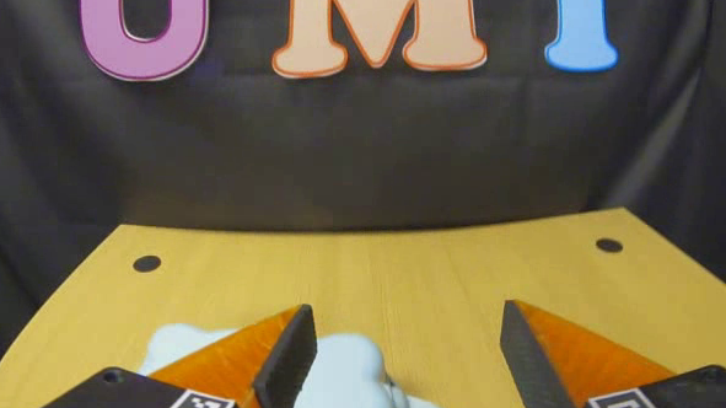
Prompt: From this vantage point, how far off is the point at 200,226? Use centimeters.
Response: Around 73.4 centimeters

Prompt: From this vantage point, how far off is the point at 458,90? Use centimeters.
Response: Around 59.5 centimeters

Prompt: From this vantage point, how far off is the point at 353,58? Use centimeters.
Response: Around 55.6 centimeters

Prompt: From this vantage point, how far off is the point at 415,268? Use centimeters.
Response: Around 61.8 centimeters

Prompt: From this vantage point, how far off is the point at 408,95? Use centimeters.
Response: Around 59.5 centimeters

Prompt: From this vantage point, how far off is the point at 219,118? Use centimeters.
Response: Around 60.1 centimeters

